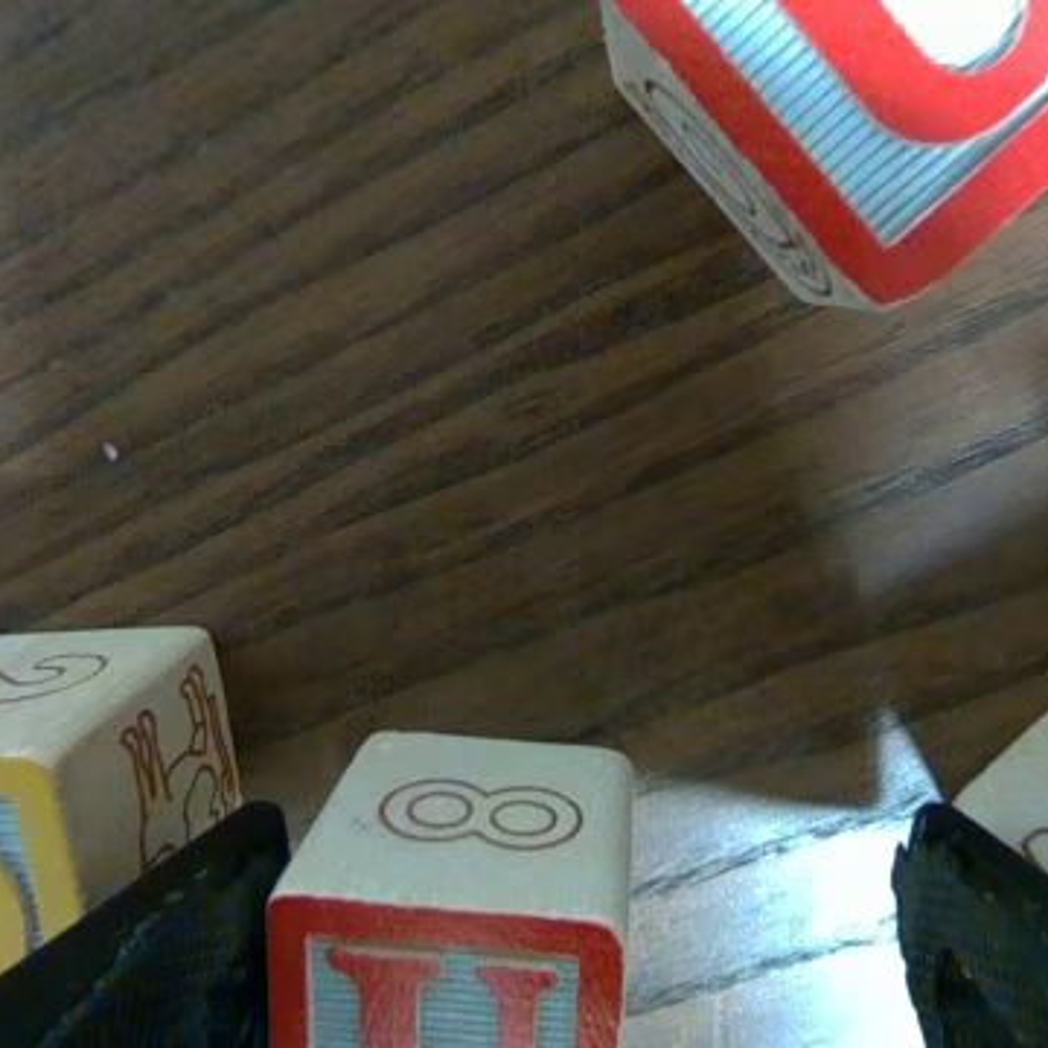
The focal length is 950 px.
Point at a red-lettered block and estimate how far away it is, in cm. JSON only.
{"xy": [441, 886], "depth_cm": 7.9}
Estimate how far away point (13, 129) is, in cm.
9.4
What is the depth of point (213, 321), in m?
0.10
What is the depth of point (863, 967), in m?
0.11
